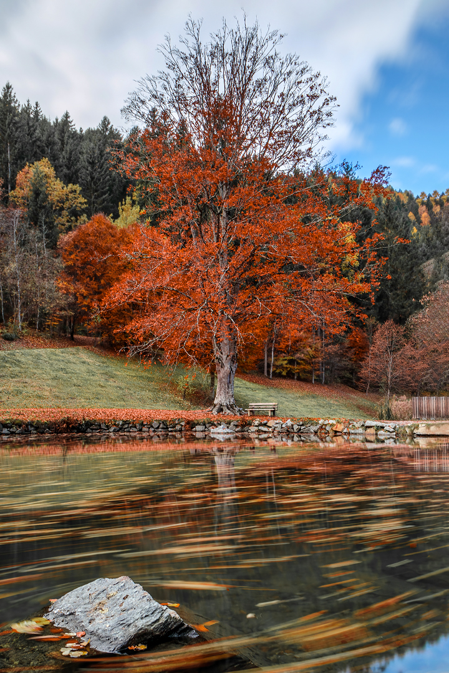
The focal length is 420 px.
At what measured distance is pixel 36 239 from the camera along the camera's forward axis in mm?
32812

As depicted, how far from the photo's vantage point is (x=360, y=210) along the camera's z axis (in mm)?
38781

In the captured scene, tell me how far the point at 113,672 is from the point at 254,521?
6.44 feet

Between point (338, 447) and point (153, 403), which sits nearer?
point (338, 447)

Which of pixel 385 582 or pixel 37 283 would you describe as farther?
pixel 37 283

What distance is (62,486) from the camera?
15.8 ft

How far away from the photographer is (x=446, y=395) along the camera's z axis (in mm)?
38344

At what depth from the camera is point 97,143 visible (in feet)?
169

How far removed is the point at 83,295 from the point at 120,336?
4181 mm

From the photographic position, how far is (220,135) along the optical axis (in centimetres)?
1404

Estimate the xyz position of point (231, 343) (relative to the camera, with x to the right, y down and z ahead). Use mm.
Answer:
(248, 248, 14516)

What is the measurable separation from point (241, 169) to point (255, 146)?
101 centimetres

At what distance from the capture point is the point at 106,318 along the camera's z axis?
26594 millimetres

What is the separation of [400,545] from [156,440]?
8.14 m

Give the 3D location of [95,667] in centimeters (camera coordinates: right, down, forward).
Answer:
(-49, 126, 160)

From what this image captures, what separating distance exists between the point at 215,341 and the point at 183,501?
1038 centimetres

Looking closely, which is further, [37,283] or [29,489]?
[37,283]

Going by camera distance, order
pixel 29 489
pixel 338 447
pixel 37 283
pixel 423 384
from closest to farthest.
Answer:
pixel 29 489 < pixel 338 447 < pixel 37 283 < pixel 423 384

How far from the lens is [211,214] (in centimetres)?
1495

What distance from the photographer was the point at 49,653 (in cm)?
168

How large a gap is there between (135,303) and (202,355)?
9.52 meters

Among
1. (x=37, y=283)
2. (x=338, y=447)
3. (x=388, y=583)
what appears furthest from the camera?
(x=37, y=283)

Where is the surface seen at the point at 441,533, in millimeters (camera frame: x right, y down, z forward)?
(1572, 1432, 3045)
